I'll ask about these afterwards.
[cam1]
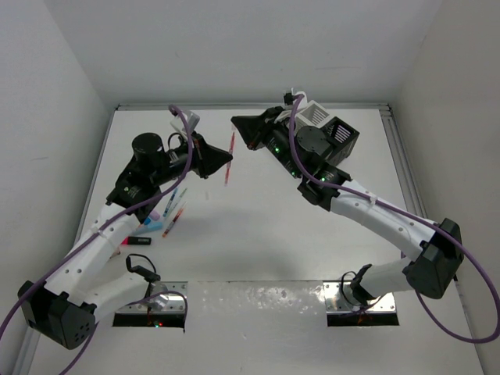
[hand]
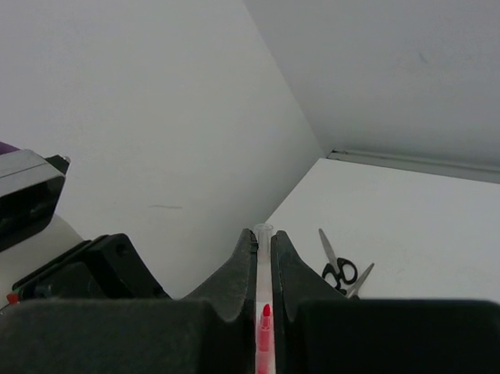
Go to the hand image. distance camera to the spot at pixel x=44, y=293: 17 cm.
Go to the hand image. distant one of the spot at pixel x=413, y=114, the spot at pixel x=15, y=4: The spot at pixel x=413, y=114.
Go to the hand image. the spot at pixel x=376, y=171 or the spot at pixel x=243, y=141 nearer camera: The spot at pixel x=376, y=171.
